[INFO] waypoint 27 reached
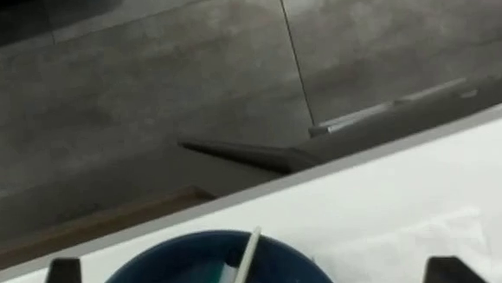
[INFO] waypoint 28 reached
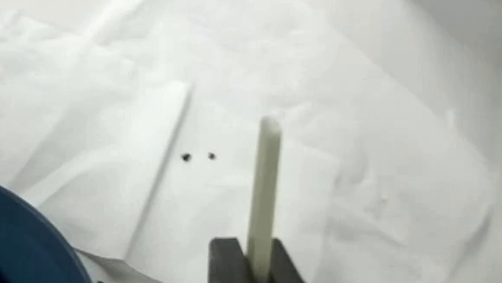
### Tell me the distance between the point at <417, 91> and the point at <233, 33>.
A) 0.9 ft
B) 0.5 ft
B)

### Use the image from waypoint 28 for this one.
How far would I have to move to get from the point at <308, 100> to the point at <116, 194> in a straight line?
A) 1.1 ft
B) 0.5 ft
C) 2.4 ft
B)

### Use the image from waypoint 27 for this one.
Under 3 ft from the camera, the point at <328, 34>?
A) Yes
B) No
B)

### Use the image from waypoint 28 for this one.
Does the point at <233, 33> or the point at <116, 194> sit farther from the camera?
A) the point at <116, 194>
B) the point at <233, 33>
B)

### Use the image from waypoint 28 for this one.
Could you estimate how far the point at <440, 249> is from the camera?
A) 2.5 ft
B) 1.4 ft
B)

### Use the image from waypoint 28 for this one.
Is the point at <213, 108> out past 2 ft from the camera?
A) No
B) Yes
A)

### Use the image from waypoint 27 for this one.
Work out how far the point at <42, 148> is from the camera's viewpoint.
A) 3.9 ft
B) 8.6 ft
A)

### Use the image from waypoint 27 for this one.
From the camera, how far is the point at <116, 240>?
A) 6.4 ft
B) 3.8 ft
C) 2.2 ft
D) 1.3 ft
D)

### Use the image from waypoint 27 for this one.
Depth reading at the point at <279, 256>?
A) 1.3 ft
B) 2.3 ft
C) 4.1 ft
A)

